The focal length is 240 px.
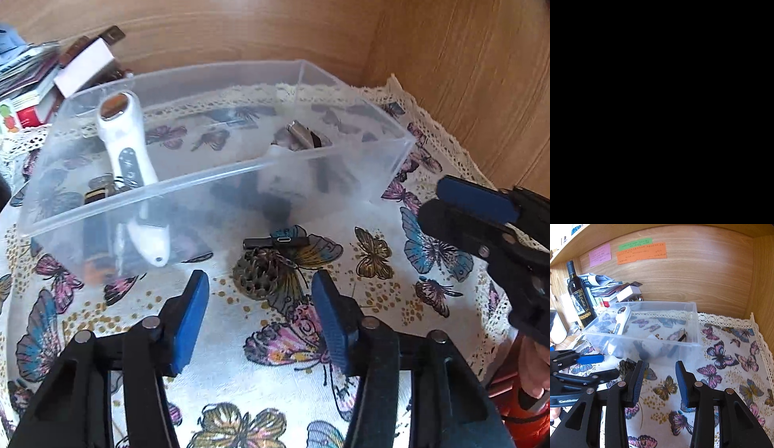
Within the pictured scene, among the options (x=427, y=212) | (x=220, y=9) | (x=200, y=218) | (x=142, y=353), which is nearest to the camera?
(x=142, y=353)

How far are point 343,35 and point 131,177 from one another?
406 millimetres

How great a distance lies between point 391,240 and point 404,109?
10.82 inches

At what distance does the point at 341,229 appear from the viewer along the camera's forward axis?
0.19 m

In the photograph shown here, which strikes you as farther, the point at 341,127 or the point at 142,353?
the point at 341,127

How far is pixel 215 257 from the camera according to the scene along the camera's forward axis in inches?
6.14

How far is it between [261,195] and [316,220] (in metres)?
0.07

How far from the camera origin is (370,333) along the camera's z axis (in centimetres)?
7.2

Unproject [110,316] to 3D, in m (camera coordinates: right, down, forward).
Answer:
(-0.098, 0.058, 0.116)

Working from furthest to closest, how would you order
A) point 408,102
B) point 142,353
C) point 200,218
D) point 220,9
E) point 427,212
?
point 408,102 → point 220,9 → point 200,218 → point 427,212 → point 142,353

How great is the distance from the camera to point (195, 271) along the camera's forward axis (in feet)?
0.36

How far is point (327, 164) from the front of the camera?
0.435 ft

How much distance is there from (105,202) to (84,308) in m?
0.09

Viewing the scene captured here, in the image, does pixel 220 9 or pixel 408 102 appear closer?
pixel 220 9

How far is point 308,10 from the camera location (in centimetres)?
26.4

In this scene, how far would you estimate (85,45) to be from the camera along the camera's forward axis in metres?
0.14

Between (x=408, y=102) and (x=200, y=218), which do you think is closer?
(x=200, y=218)

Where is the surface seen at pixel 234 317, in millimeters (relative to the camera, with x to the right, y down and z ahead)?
(-23, 55, 135)

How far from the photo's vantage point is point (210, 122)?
0.803ft

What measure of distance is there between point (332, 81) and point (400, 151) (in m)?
0.10

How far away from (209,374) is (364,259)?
0.440 feet

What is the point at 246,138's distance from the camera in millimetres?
239

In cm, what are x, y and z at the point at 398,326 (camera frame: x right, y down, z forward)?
(8.7, 7.2, 14.5)
